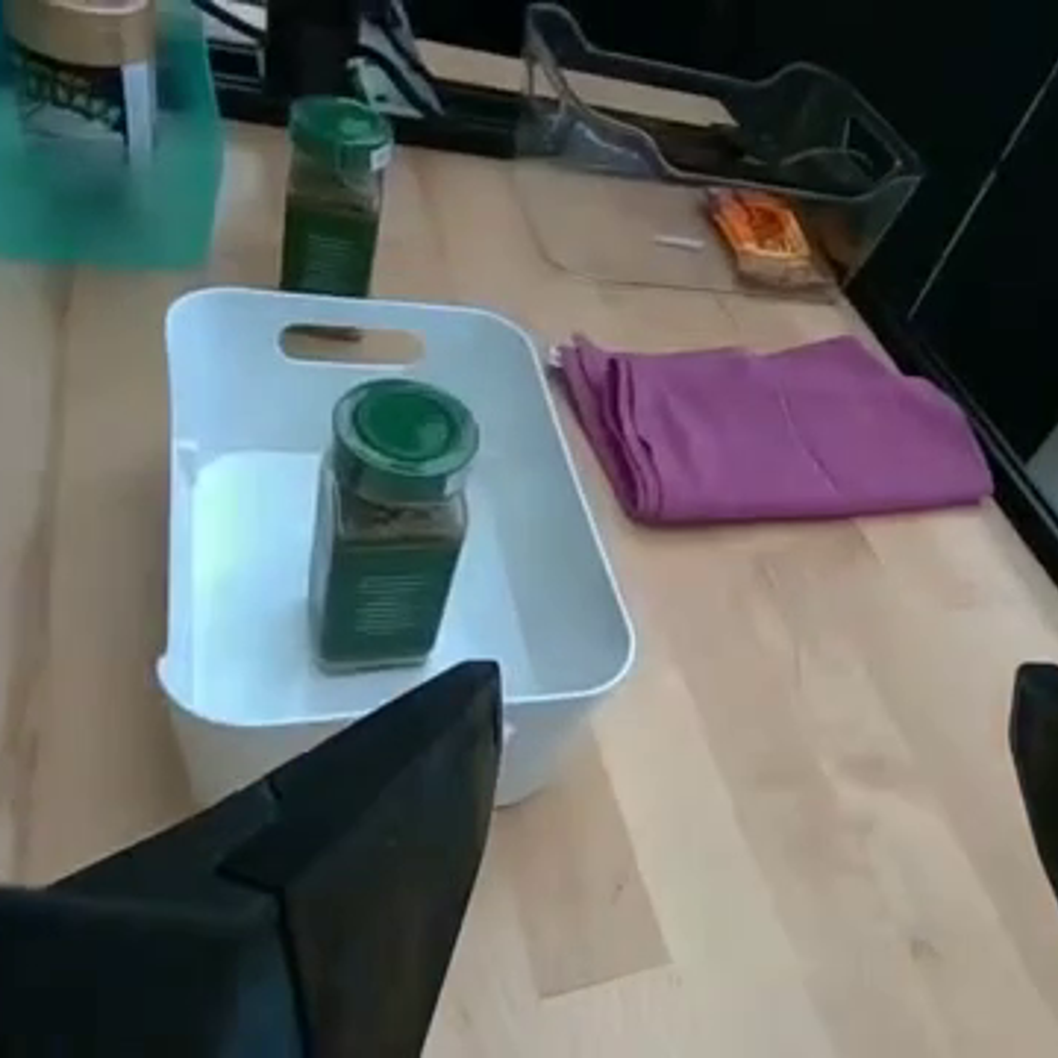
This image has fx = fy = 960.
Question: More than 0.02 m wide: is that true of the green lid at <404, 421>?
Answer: yes

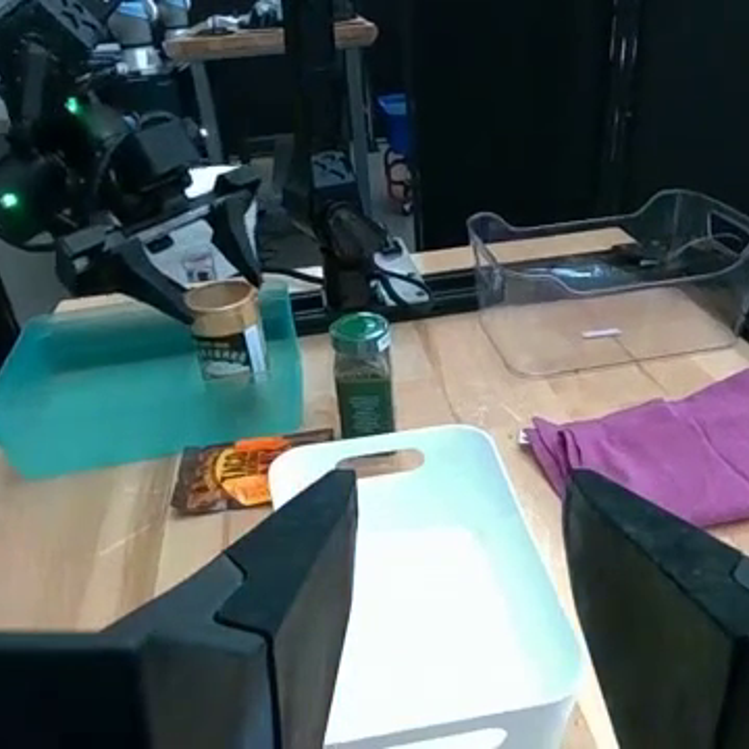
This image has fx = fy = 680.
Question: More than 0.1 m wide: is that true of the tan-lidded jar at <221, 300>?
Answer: no

